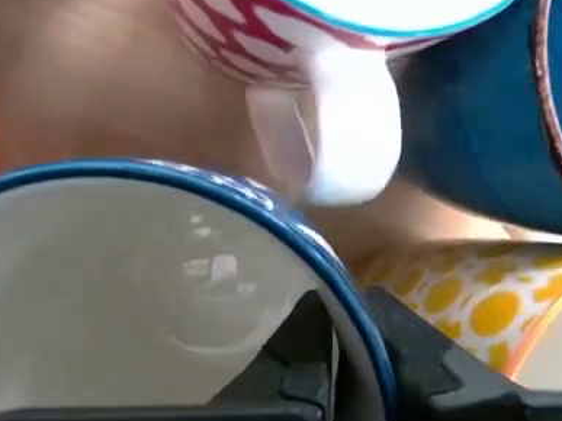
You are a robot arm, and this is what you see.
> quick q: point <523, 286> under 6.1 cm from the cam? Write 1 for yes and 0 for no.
0
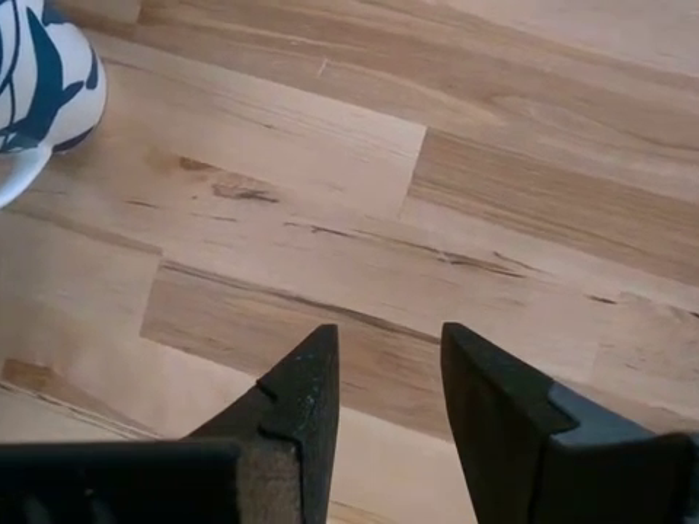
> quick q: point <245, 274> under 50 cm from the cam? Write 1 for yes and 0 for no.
1
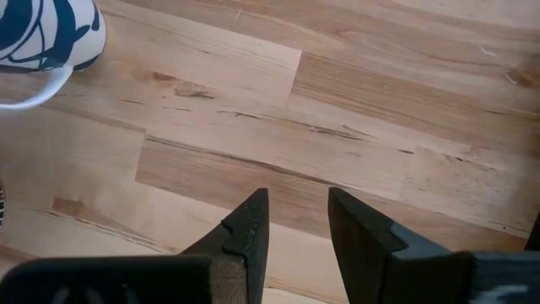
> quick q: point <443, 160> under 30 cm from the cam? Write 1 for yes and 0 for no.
1
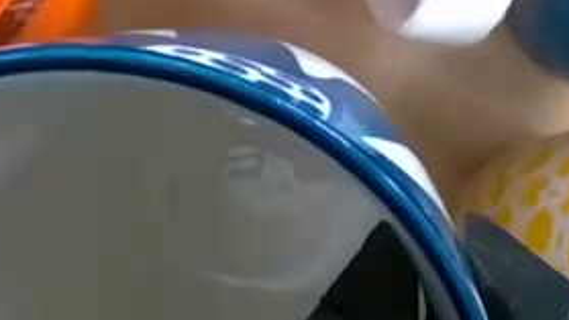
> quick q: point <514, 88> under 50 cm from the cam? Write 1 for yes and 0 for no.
1
